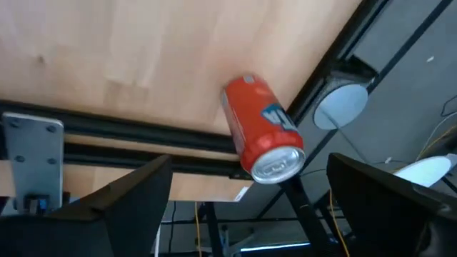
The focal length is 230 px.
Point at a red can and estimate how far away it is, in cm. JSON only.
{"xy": [267, 138], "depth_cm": 22.9}
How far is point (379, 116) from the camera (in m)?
2.008
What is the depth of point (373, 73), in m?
0.310
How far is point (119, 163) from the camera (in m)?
0.358
